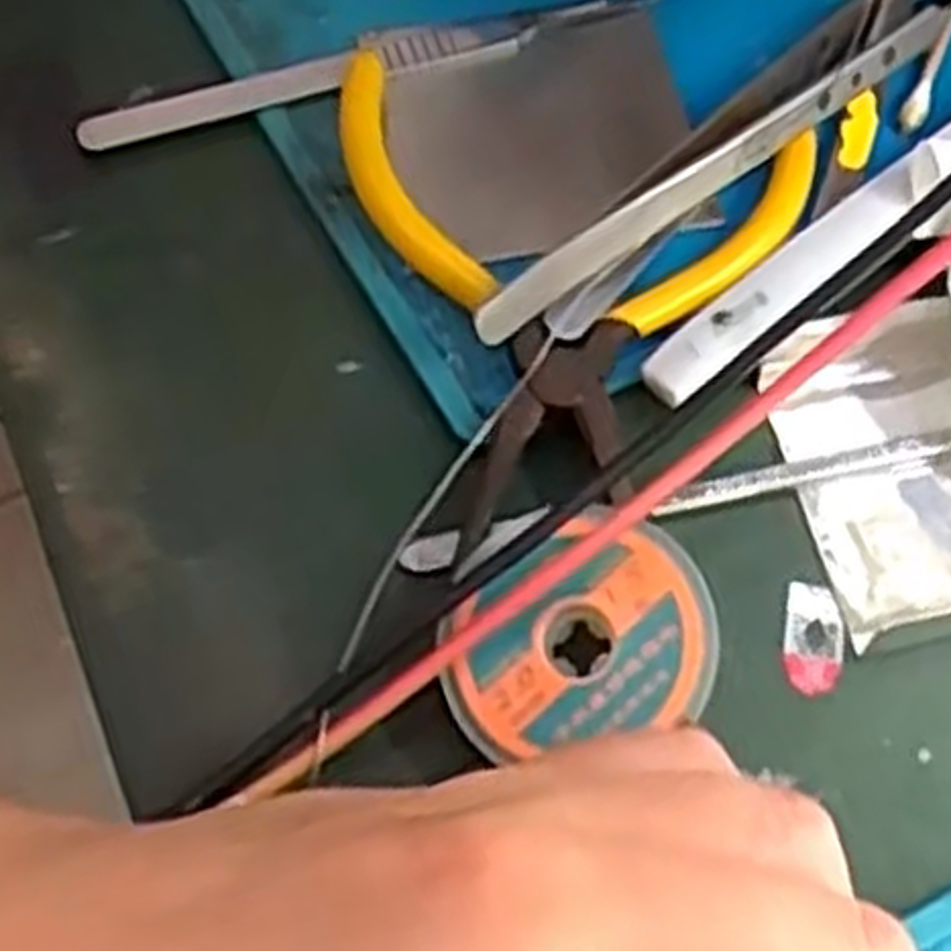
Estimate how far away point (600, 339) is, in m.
0.279
